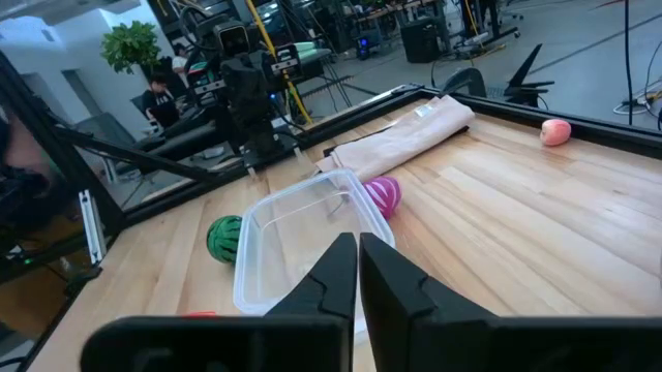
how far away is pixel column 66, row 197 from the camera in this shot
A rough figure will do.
It's 74 cm away.

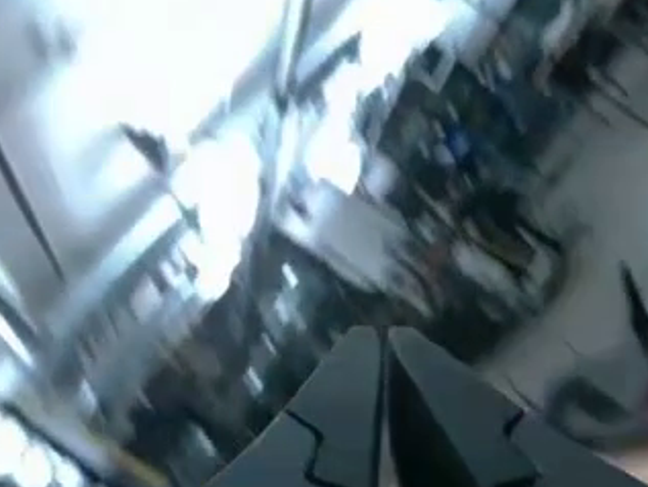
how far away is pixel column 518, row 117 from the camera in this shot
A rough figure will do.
It's 455 cm away.

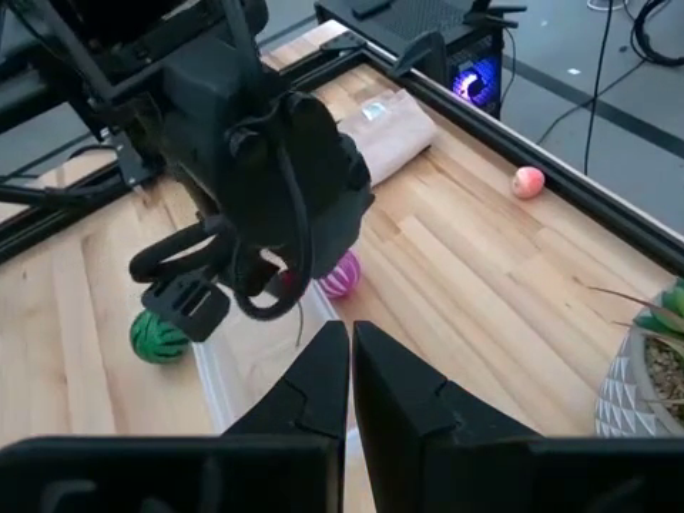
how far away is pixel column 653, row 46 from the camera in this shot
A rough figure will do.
It's 197 cm away.

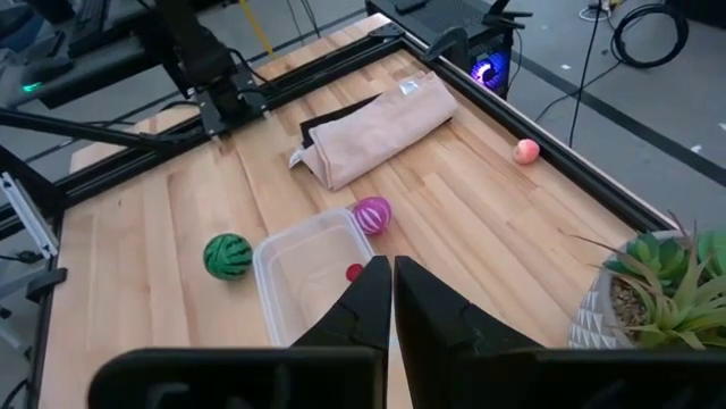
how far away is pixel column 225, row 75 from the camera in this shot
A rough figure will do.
It's 66 cm away.

